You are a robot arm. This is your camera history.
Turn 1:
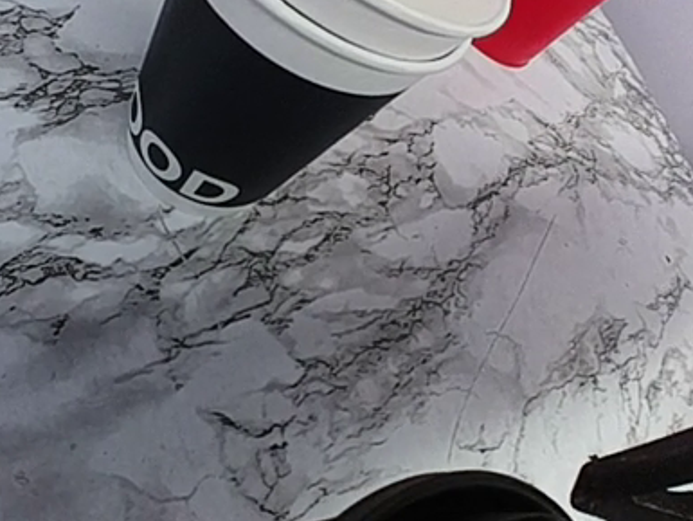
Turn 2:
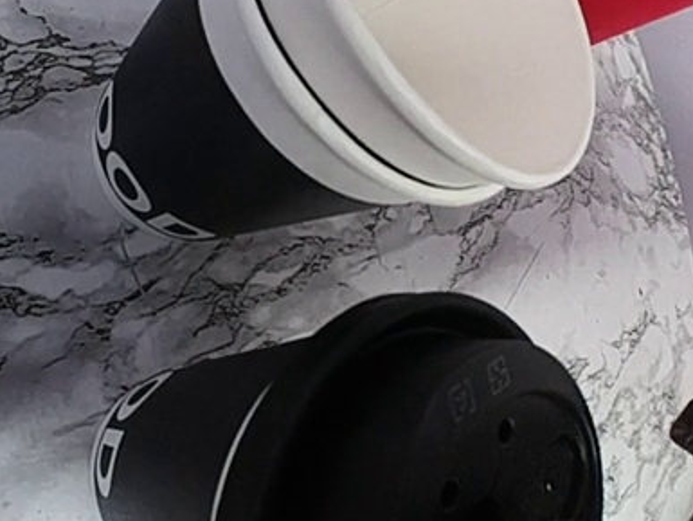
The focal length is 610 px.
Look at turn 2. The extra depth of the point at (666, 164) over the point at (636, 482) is 150 mm.
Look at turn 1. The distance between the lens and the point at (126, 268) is 198 mm.
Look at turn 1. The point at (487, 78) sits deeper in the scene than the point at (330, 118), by 222 mm.
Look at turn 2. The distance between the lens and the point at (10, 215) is 156 mm.
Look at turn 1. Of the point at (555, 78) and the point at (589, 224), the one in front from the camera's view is the point at (589, 224).
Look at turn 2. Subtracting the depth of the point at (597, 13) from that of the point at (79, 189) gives -142 mm.
